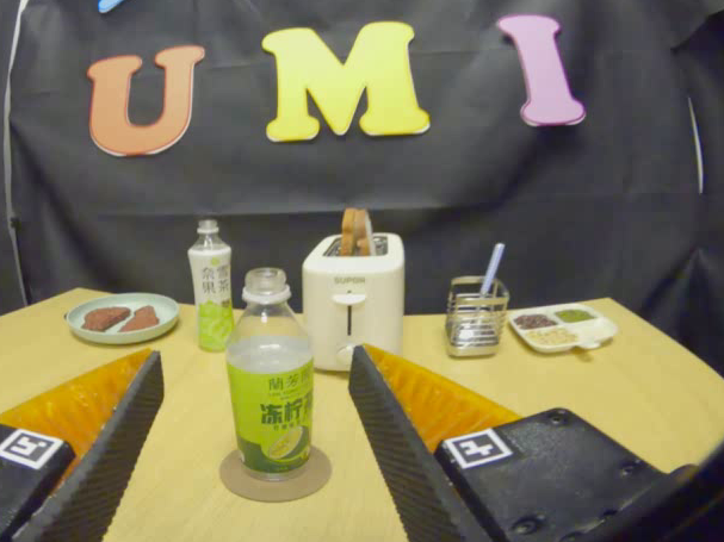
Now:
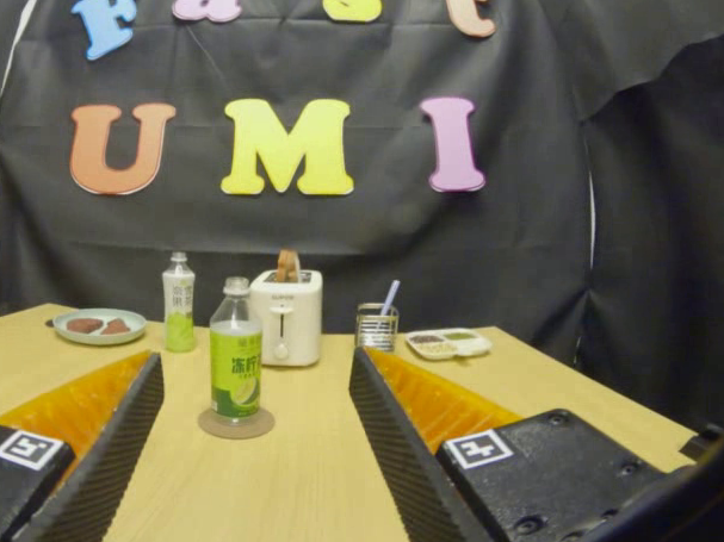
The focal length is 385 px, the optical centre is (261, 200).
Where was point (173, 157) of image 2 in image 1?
[207, 104]
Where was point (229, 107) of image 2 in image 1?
[267, 41]
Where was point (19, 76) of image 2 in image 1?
[29, 42]
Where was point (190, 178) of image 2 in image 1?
[229, 126]
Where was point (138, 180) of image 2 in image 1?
[169, 135]
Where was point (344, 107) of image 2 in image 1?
[406, 30]
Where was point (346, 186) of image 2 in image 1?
[420, 123]
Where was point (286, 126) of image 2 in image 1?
[339, 56]
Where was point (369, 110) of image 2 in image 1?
[436, 32]
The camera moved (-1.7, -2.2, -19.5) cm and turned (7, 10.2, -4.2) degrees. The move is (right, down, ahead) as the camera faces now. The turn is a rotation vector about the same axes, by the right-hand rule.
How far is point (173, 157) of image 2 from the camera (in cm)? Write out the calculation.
Match in image 1: (207, 104)
Lens distortion: too large to triangulate
Estimated depth ≈ 101.3 cm
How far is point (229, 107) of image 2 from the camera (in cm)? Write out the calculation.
Match in image 1: (267, 41)
Lens distortion: too large to triangulate
Estimated depth ≈ 103.5 cm
